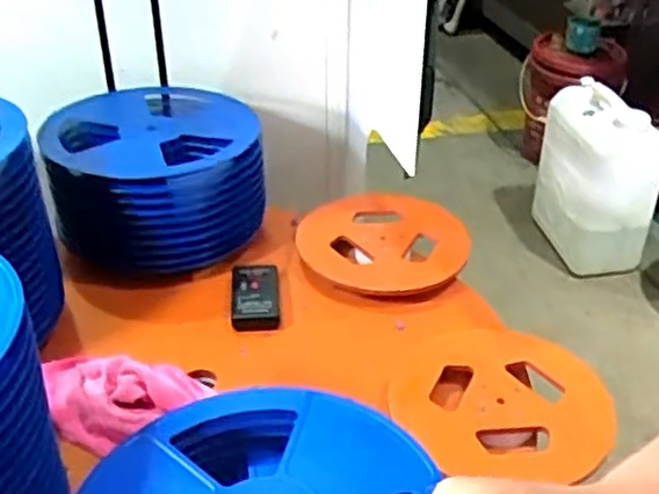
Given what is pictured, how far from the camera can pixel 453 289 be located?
46.75 inches

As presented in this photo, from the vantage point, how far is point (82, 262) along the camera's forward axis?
1214mm

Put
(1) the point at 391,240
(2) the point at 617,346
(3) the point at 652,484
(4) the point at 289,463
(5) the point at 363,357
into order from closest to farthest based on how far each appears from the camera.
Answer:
(3) the point at 652,484 → (4) the point at 289,463 → (5) the point at 363,357 → (1) the point at 391,240 → (2) the point at 617,346

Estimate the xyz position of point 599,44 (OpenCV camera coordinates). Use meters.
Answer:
(0.723, -0.543, 2.142)

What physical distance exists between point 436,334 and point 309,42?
0.671 metres

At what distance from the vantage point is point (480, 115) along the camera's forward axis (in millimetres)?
2548

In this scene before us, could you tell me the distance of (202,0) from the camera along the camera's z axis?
1386 millimetres

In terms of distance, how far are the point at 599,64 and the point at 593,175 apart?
47.2cm

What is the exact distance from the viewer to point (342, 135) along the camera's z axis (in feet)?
5.108

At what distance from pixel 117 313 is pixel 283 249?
261 millimetres

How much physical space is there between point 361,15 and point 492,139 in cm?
124.5

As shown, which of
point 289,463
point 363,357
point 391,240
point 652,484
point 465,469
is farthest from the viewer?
point 391,240

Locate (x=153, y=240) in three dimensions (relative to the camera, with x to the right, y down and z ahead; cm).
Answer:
(-24.6, -0.9, 116.4)

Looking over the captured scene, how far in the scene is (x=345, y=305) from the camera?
1173 mm

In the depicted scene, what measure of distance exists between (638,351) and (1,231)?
1.314 metres

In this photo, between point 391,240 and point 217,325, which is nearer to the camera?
point 217,325

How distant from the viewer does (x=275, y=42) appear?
58.35 inches

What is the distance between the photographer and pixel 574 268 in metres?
1.949

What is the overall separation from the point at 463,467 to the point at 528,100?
1.498m

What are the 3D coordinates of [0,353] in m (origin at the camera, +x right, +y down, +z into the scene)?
(-0.262, 0.085, 0.670)

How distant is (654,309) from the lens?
1.870 metres

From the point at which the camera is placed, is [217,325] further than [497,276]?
No

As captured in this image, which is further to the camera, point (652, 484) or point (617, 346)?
point (617, 346)
